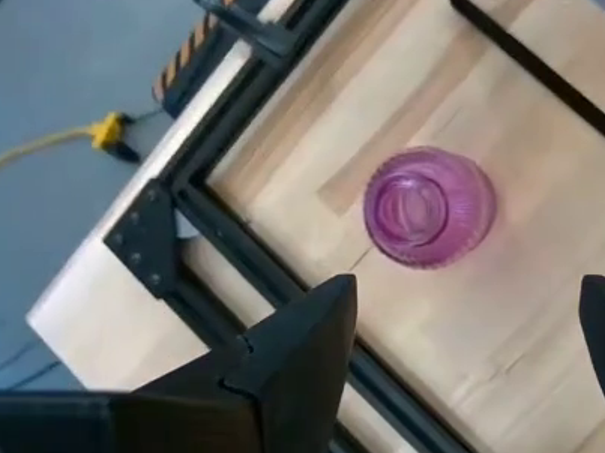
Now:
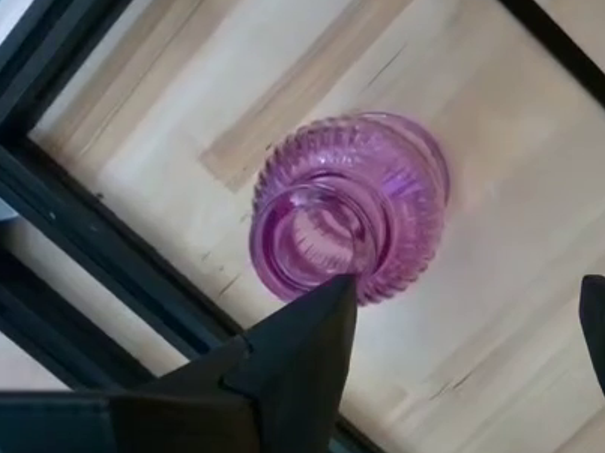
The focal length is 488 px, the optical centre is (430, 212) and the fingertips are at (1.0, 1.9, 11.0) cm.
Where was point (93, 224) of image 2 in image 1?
[245, 240]
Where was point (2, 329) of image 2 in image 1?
[181, 317]
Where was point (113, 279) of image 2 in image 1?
[258, 279]
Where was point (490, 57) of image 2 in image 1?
[524, 112]
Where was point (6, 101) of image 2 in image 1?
[199, 155]
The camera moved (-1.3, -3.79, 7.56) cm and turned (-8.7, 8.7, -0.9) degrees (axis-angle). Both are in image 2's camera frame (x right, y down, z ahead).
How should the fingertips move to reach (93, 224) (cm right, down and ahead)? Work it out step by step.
Match in image 1: (245, 240)
Lens distortion: small
Without the rotation = (245, 240) rotated by (8.7, -8.7, 0.9) degrees = (154, 161)
Shift in y = 161 − 224 = -63 px
Pixels from centre = 161 − 212 = -51 px
Depth = (focal length × move down − pixels from centre × move ahead) / shift = (488 × (-3.79) − (-51) × 7.56) / (-63) = (-1849.52 − (-385.56)) / (-63) = -1463.96 / (-63) = 23.2 cm
Right of the camera ≈ -16.2 cm
Down from the camera ≈ 0.5 cm
Offset = (right, down, depth) − fingertips = (-16.2, 0.5, 23.2) − (1.0, 1.9, 11.0) = (-17.2, -1.4, 12.2) cm
Between the fingers? no
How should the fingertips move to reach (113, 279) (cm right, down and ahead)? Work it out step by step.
Match in image 1: (258, 279)
Lens distortion: small
Without the rotation = (258, 279) rotated by (8.7, -8.7, 0.9) degrees = (171, 203)
Shift in y = 203 − 279 = -76 px
Pixels from centre = 203 − 212 = -9 px
Depth = (focal length × move down − pixels from centre × move ahead) / shift = (488 × (-3.79) − (-9) × 7.56) / (-76) = (-1849.52 − (-68.04)) / (-76) = -1781.48 / (-76) = 23.4 cm
Right of the camera ≈ -15.4 cm
Down from the camera ≈ 3.2 cm
Offset = (right, down, depth) − fingertips = (-15.4, 3.2, 23.4) − (1.0, 1.9, 11.0) = (-16.4, 1.3, 12.4) cm
Between the fingers? no
